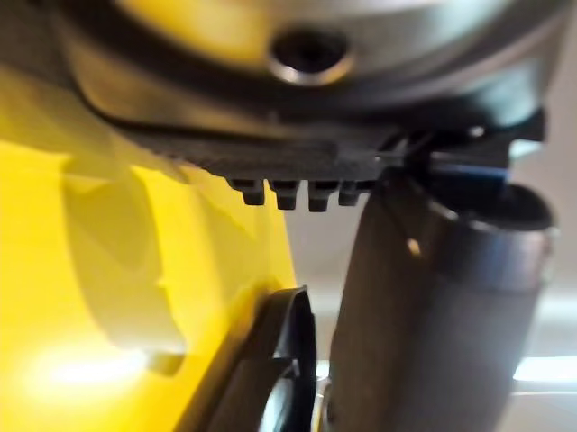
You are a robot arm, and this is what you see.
**Question:** What's the distance to pixel x=91, y=72 from the camera position? Measure in m. Leave out the unit.
**Answer:** 0.044

**Question:** I want the one farther from the camera, pixel x=161, y=418 or pixel x=16, y=312.
**Answer:** pixel x=161, y=418

**Question:** Which of pixel x=354, y=357 and pixel x=288, y=47 is at the greater distance from the camera?
**Answer:** pixel x=354, y=357

**Question:** depth from camera for pixel x=379, y=103
Measure in m. Leave out the unit.
**Answer:** 0.046

**Question:** Give me the direct distance from pixel x=354, y=357 to pixel x=91, y=72. Measure in m. Leave out the unit.
**Answer:** 0.076

**Question:** Give me the depth of pixel x=43, y=223. Measure in m. Leave out the unit.
**Answer:** 0.059

